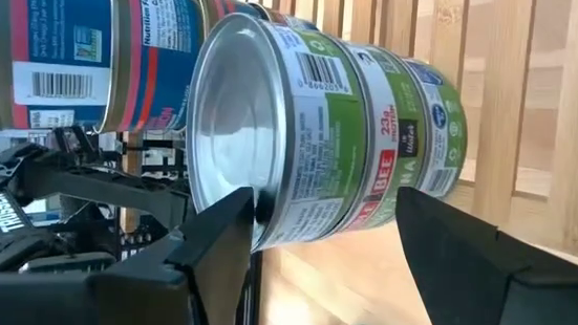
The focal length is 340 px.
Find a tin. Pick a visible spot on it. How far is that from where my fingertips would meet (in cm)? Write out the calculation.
Where the fingertips would meet: at (329, 203), depth ≈ 10.9 cm
Tin: at (277, 133), depth ≈ 10.3 cm
Ahead = object depth − fingertip depth = 10.3 − 10.9 = -0.6 cm
Right of the fingertips ≈ -1.6 cm
Down from the fingertips ≈ -2.2 cm
Distance = √(ahead² + right² + down²) = √((-0.6)² + (-1.6)² + (-2.2)²) = 2.8 cm
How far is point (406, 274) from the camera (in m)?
0.377
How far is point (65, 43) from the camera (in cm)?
13.7
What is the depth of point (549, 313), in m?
0.052
